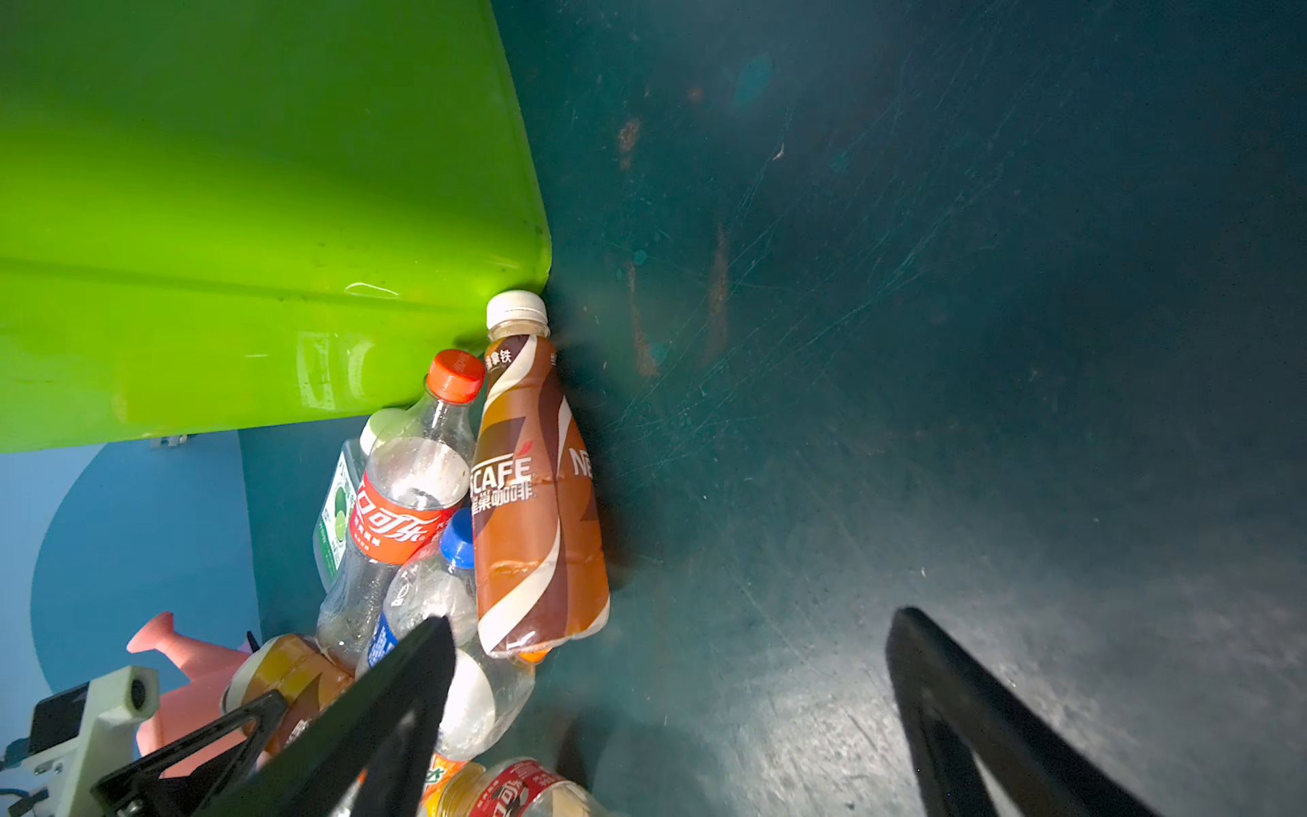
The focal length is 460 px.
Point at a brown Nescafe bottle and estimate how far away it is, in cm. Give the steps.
Position in the image: (542, 577)
Endpoints: (526, 291), (545, 649)
Span in the image = sqrt((545 - 526)^2 + (649 - 291)^2) = 359 px
Real span ≈ 16.4 cm
Depth = focal length * real span / span in the image = 460 * 16.4 / 359 = 21.0 cm
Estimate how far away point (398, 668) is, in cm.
7.8
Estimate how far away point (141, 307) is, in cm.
16.7
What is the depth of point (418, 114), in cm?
22.2
